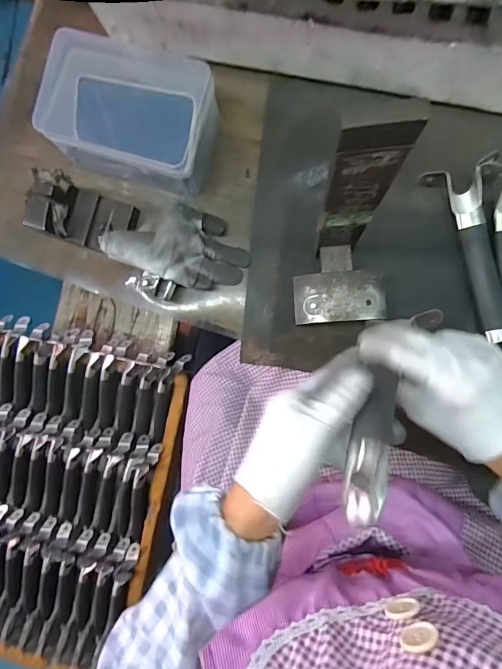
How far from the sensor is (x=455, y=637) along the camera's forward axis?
0.202 m

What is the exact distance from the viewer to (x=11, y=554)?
0.720 metres

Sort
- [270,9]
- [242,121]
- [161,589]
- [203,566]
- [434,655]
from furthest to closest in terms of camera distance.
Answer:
1. [242,121]
2. [270,9]
3. [161,589]
4. [203,566]
5. [434,655]

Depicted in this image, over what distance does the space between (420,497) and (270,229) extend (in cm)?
33.6

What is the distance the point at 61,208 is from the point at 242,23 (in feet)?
0.895

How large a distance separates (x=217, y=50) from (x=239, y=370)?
0.396 m

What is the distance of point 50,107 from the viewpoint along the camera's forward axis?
1.478 feet

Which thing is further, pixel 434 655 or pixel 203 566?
pixel 203 566

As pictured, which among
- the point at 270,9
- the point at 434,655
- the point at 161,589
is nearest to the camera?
the point at 434,655

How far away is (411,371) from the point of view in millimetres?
302

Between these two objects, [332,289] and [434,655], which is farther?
[332,289]

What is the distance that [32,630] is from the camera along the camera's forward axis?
72.5 cm

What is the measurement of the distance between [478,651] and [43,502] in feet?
2.499

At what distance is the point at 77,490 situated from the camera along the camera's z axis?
2.443 ft

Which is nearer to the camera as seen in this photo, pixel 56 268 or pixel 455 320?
pixel 455 320

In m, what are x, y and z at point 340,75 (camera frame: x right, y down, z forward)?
(0.099, -0.287, 0.454)

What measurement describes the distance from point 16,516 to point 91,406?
0.234m

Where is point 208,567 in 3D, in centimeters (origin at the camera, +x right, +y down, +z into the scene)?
(-2.8, 15.4, 27.2)

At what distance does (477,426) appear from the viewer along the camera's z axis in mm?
300

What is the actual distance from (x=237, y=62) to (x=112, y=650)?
0.587 m

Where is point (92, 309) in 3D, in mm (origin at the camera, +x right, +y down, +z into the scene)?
(-356, -55, 925)

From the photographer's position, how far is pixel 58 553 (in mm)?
712

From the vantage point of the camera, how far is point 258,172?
48.4cm
